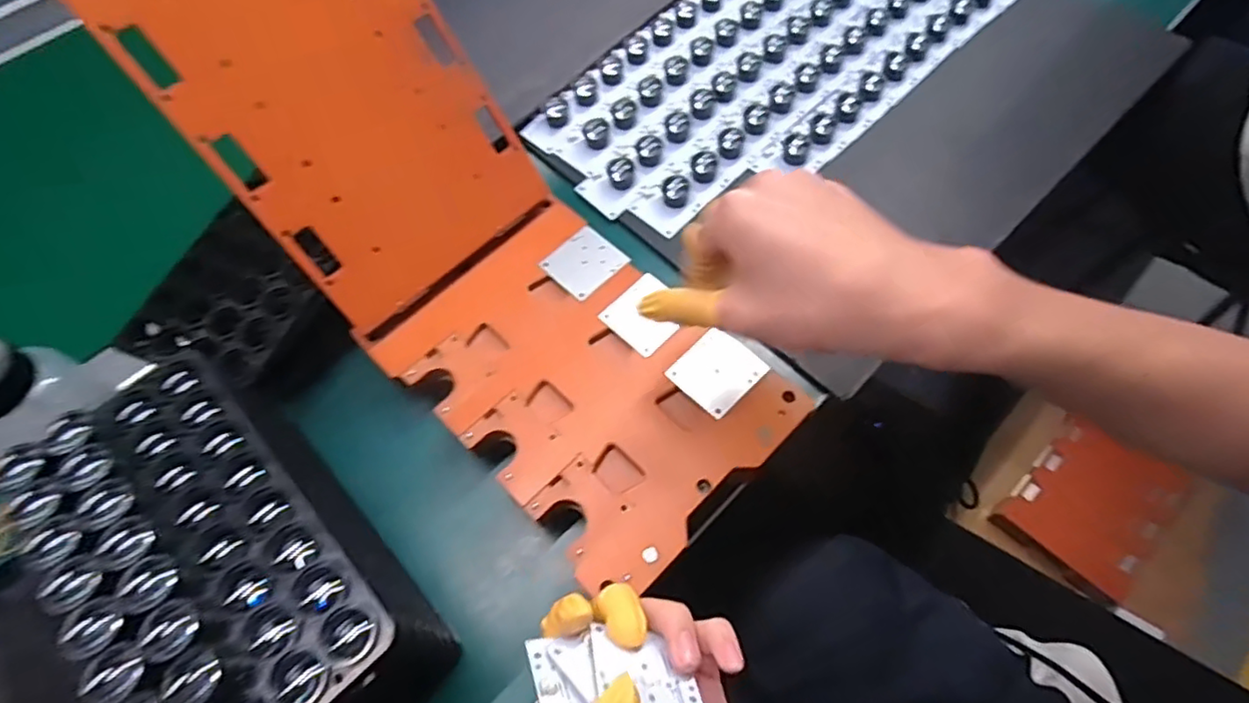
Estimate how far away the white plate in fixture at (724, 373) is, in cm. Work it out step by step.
Edges: (690, 398), (744, 344)
Actual span ≈ 4.7 cm
Span in the image = sqrt((744 - 690)^2 + (398 - 344)^2) = 76 px
Focal length ≈ 620 px
Depth = focal length * actual span / span in the image = 620 * 4.7 / 76 = 38.3 cm
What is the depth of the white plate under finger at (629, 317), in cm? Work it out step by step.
Edges: (616, 334), (667, 286)
Actual span ≈ 4.5 cm
Span in the image = sqrt((667 - 616)^2 + (334 - 286)^2) = 70 px
Depth = focal length * actual span / span in the image = 620 * 4.5 / 70 = 39.9 cm
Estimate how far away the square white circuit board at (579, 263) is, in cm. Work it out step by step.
Edges: (559, 285), (610, 242)
Actual span ≈ 4.6 cm
Span in the image = sqrt((610 - 559)^2 + (285 - 242)^2) = 67 px
Depth = focal length * actual span / span in the image = 620 * 4.6 / 67 = 42.6 cm
